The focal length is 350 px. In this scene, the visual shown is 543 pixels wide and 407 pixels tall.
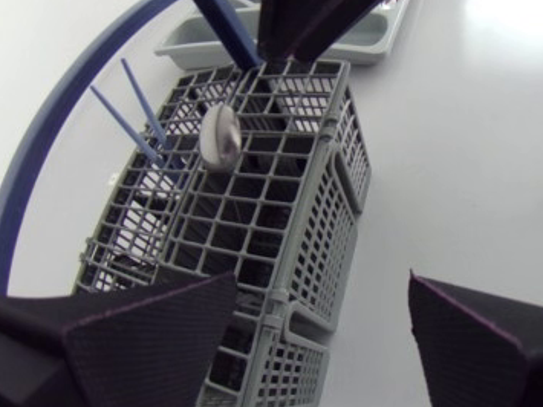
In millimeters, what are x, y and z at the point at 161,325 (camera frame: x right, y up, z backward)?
(-24, -25, -68)

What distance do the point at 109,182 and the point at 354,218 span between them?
13.84 inches

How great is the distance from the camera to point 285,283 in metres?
0.154

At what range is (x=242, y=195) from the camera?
0.187 meters

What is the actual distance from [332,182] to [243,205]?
0.057 meters

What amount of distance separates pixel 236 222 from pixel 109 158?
38.4 cm

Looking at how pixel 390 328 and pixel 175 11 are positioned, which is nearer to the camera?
pixel 390 328

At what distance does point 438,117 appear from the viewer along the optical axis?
0.979 ft

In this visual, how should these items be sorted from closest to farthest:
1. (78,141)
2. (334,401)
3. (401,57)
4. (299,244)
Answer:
(299,244), (334,401), (401,57), (78,141)

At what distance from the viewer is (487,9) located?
35.3 centimetres

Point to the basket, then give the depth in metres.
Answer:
(253, 204), 0.180 metres

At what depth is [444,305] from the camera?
0.067 m

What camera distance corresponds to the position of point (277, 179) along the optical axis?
177 millimetres

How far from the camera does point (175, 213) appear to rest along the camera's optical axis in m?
0.190

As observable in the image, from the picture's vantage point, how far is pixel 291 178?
0.174m

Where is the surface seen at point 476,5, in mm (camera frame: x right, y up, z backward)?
(273, 282, -365)

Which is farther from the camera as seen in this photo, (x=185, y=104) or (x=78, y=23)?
(x=78, y=23)

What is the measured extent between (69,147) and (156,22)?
37.8 centimetres
